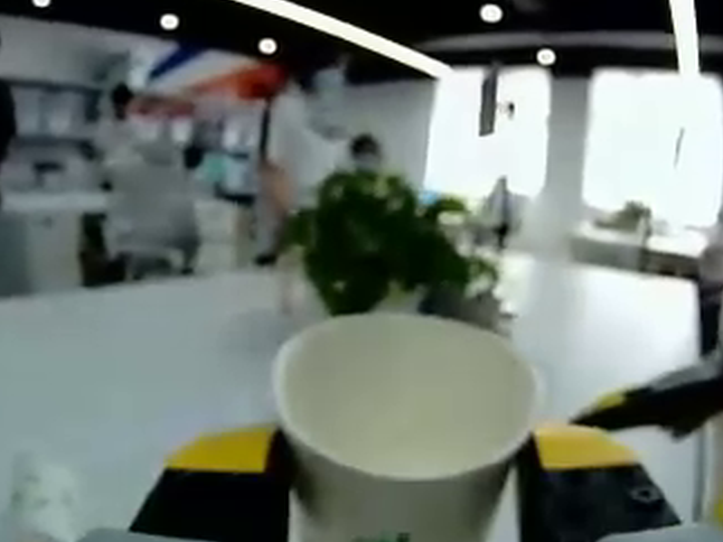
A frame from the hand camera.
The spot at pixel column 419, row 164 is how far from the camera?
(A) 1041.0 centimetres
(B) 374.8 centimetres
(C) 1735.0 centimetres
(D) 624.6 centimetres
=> (D)
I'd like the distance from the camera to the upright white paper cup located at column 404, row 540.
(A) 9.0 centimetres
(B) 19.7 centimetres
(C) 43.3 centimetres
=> (A)
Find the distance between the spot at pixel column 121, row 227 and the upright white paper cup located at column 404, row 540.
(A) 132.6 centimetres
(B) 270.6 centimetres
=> (B)
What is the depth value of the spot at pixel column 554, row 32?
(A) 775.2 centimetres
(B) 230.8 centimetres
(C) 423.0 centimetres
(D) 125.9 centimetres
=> (C)
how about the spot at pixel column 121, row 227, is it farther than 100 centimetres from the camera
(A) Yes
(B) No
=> (A)
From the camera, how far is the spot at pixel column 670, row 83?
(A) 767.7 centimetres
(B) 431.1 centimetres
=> (B)
